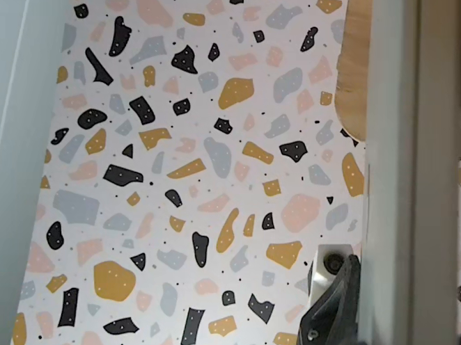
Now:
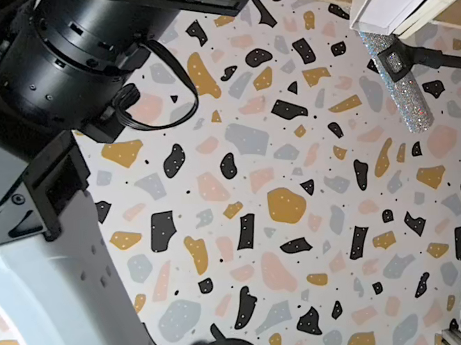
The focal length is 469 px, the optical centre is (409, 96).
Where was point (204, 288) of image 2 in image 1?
out of view
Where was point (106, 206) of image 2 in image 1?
[270, 307]
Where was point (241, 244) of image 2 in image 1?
out of view
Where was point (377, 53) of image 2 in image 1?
out of view
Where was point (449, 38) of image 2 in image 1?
out of view
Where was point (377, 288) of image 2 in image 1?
out of view
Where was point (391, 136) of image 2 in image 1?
out of view
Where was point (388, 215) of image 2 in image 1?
out of view
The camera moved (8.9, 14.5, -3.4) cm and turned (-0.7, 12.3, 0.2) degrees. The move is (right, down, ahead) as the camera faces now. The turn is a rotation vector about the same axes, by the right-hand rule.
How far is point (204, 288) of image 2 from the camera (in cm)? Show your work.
Match in image 1: out of view, so can't triangulate
Depth ≈ 73.8 cm
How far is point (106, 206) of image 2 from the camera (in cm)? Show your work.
Match in image 1: (270, 307)
Lens distortion: small, but non-square pixels can throw off triangulation
Depth ≈ 71.2 cm
